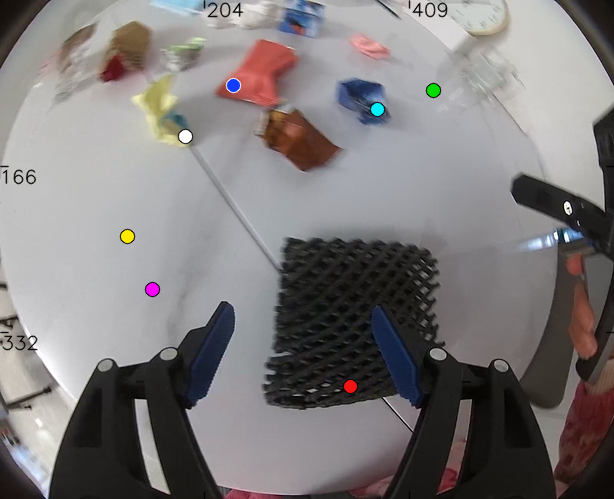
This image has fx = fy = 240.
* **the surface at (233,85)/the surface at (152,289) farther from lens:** surface at (233,85)
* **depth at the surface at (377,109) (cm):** 16.7
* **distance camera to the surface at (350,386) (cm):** 11.9
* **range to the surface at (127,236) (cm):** 13.0
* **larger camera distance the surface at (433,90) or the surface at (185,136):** surface at (433,90)
